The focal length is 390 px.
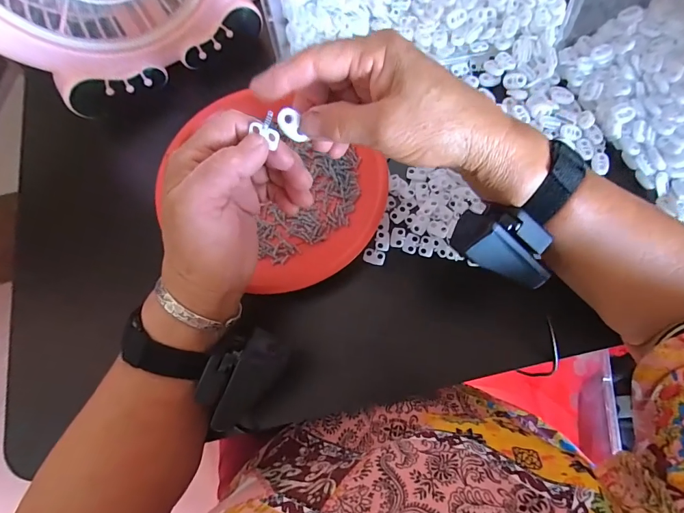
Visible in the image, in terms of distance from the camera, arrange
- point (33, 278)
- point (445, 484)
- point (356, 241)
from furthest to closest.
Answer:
point (33, 278)
point (356, 241)
point (445, 484)

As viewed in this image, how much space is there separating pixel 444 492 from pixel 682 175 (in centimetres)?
35.1

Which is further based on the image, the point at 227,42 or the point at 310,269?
the point at 227,42

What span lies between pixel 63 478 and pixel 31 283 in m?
0.188

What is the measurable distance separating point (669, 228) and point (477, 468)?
0.192 m

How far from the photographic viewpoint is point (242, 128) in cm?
23.6

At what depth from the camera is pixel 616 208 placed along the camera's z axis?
0.228 meters

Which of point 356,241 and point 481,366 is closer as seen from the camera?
point 356,241

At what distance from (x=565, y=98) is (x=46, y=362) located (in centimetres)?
54.8

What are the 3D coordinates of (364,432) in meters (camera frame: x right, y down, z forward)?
(0.018, 0.137, 0.304)

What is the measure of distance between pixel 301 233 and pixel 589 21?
1.180ft

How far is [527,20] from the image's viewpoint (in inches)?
14.86

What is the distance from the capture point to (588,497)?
0.173 meters

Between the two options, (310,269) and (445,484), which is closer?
(445,484)

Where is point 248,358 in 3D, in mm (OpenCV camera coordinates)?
(-56, 62, 246)

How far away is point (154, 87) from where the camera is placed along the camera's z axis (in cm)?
40.0

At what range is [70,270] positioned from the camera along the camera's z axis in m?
0.407

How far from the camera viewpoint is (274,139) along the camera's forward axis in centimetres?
23.7

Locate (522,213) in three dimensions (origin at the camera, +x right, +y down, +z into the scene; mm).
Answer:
(111, -26, 232)

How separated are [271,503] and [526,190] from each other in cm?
23.5

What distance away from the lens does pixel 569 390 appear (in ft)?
1.812

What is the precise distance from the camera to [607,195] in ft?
0.749

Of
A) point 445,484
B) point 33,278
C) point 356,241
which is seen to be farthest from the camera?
point 33,278
